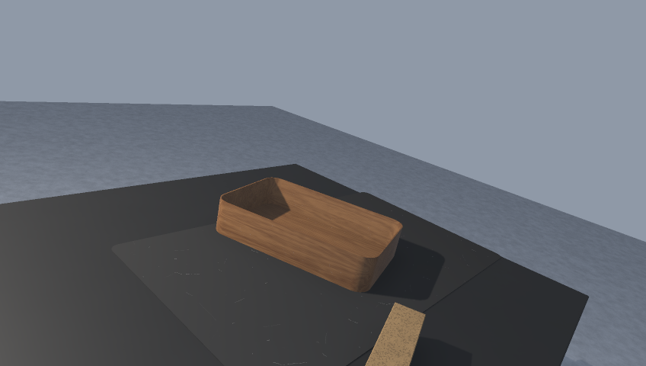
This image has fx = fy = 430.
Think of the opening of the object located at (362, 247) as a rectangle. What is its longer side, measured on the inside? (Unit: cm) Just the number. 26.8
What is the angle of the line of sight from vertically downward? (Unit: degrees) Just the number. 72
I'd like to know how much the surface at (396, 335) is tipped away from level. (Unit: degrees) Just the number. 0
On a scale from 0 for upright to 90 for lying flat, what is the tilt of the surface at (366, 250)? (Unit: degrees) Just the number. 90
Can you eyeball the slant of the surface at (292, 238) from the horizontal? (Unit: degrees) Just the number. 90
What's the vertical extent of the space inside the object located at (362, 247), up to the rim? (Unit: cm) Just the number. 5.4
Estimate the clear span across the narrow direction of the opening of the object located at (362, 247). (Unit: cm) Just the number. 17.4
